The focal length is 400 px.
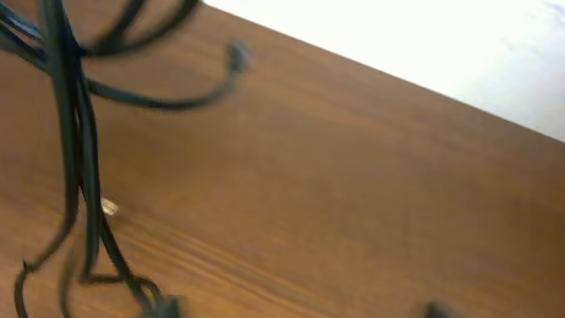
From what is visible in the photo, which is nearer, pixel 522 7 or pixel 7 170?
pixel 7 170

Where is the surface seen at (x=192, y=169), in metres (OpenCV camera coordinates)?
(-0.110, 0.013, 0.498)

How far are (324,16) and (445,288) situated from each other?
0.431m

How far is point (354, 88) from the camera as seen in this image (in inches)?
24.65

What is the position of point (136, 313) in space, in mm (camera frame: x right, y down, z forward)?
(-144, 153, 393)

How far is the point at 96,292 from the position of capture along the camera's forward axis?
0.399m

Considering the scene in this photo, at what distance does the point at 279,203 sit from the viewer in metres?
0.489

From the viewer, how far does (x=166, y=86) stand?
57.0 cm

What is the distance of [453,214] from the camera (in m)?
0.518

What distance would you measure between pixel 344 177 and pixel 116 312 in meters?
0.307

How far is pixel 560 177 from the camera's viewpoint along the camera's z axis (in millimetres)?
588

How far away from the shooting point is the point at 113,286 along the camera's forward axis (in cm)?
40.5

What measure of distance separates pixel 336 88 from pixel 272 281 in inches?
12.74

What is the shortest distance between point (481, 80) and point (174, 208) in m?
0.491

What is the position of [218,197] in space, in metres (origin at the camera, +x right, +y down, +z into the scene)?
(-0.076, 0.047, 0.481)

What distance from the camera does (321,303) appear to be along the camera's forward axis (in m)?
0.424

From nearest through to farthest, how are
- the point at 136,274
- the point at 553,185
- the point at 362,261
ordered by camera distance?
the point at 136,274 → the point at 362,261 → the point at 553,185

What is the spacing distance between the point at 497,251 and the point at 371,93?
294mm

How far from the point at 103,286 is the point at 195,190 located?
0.142 m

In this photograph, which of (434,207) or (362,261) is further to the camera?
(434,207)

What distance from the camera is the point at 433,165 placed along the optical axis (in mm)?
561

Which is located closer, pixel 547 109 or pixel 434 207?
pixel 434 207

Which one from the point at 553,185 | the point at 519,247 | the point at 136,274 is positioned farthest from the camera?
the point at 553,185
